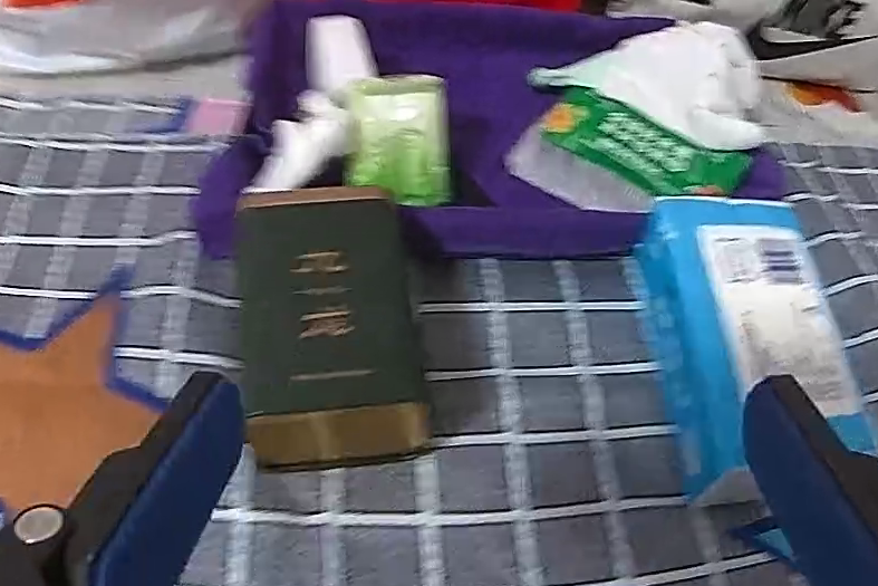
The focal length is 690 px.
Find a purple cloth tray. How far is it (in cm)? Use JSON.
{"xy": [394, 29], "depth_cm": 49.9}
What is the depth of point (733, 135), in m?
0.408
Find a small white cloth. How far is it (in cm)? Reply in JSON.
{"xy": [305, 152], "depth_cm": 34.8}
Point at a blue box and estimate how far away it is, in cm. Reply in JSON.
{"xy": [751, 314], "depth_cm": 31.3}
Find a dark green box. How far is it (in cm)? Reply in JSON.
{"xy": [327, 314], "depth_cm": 27.7}
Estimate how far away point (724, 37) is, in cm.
42.6
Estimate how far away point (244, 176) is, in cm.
36.2
